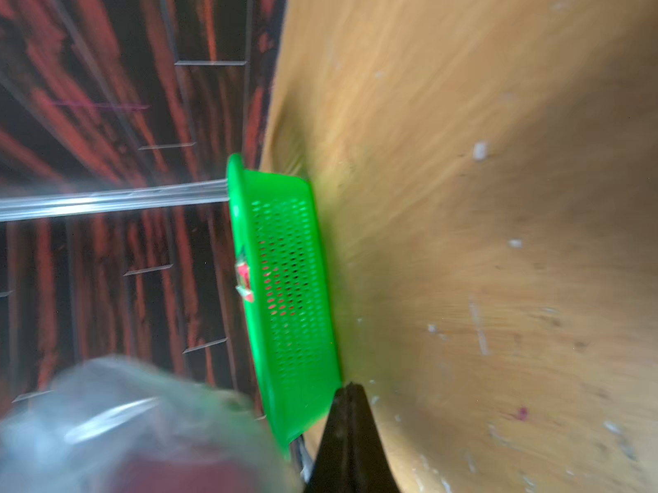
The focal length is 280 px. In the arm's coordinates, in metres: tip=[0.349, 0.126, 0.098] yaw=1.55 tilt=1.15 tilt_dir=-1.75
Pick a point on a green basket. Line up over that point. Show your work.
Green basket: pixel (292, 298)
Spot straight below the gripper: (518, 333)
Offset right in the image: about -0.235 m
Offset up in the image: about -0.089 m (as if seen from straight overhead; perspective puts the point's pixel above the landing spot)
Image right, in the arm's axes = (cos(yaw), sin(yaw)) = (cos(1.55), sin(1.55)) = (0.021, 1.000)
Image up, in the arm's axes = (-sin(yaw), cos(yaw)) = (-1.000, 0.021)
Move = offset right * image right + offset up * image up = -0.235 * (0.021, 1.000) + (-0.089) * (-1.000, 0.021) = (0.084, -0.237) m
New position = tip + move = (0.349, 0.126) + (0.084, -0.237) = (0.433, -0.111) m
Distance to move = sqrt(0.084^2 + (-0.237)^2) = 0.251 m
Lined up already (within 0.02 m)? 0.251 >= 0.02, so no
